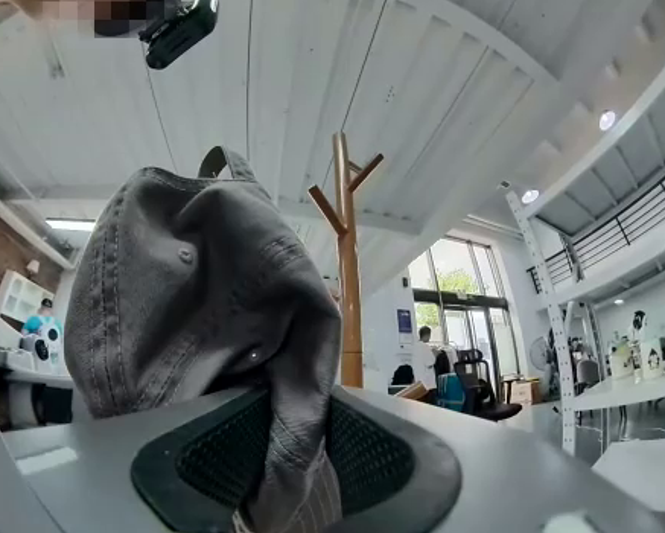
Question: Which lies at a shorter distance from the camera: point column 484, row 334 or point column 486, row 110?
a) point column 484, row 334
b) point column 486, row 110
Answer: b

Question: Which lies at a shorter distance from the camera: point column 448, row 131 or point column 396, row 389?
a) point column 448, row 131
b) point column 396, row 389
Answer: a

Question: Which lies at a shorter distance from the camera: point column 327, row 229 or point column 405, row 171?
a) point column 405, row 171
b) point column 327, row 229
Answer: a

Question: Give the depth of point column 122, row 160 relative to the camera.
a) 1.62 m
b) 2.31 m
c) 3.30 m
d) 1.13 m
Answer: a

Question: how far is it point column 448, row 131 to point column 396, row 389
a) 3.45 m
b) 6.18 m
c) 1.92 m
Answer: a

